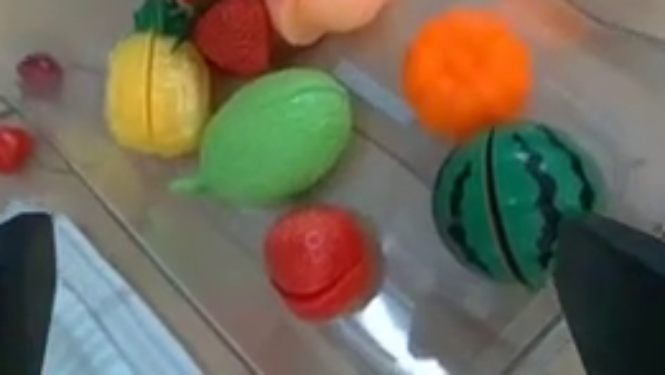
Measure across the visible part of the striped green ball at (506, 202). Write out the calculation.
True size ≈ 5.6 cm
Edge pixels: (469, 262), (552, 131)
Size in pixels = √((552 − 469)² + (262 − 131)²) = 155 px
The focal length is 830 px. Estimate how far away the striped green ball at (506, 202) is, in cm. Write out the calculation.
Distance from the camera = focal length × true size / size in pixels = 830 × 5.6 / 155 = 30.0 cm
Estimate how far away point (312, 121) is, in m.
0.341
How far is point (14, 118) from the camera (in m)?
0.432
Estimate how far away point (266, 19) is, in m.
0.359
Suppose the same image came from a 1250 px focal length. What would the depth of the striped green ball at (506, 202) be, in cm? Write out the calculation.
Distance from the camera = focal length × true size / size in pixels = 1250 × 5.6 / 155 = 45.2 cm
